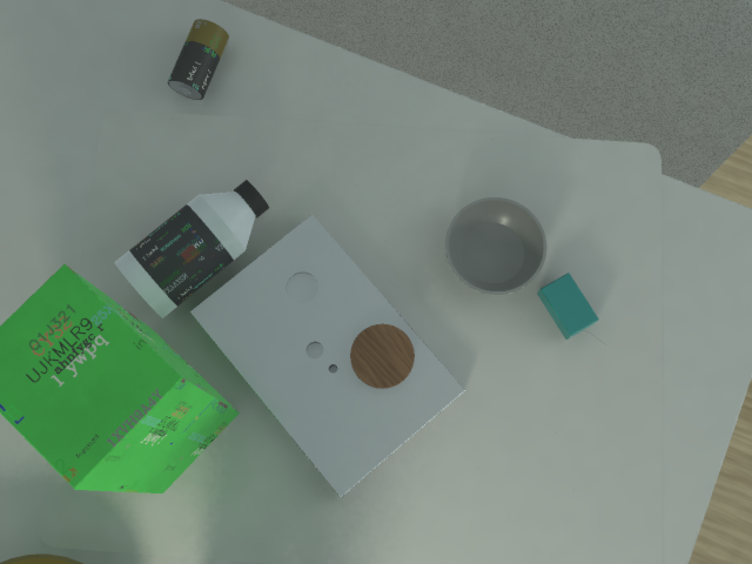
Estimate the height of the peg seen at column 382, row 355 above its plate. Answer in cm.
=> 0.6
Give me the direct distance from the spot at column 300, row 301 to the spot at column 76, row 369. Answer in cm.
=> 24.2
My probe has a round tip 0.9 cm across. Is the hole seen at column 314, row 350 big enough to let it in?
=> Yep.
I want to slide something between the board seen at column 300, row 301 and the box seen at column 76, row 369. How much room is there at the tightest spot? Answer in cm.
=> 2.0
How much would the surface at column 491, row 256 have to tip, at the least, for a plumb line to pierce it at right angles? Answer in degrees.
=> 0
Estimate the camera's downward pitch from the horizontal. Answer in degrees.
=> 76
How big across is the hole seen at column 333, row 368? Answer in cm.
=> 0.7
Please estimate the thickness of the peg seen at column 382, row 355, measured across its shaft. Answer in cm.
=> 5.1
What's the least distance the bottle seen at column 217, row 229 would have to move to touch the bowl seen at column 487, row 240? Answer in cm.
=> 14.6
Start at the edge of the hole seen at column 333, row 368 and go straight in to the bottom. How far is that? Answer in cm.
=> 1.2
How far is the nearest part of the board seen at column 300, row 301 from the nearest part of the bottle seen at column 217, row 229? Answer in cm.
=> 1.0
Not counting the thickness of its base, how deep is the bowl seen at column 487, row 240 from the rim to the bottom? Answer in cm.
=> 2.3
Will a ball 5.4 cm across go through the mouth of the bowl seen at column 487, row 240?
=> Yep.
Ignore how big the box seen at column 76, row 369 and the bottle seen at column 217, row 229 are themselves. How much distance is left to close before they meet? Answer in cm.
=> 1.3
